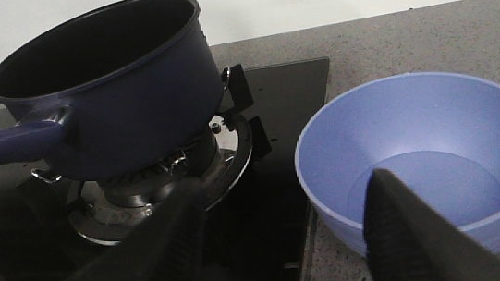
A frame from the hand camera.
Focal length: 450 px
the pot at pixel [114, 88] from gripper fingertips:
0.221 metres
distance camera to the light blue bowl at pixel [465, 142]:
0.321 metres
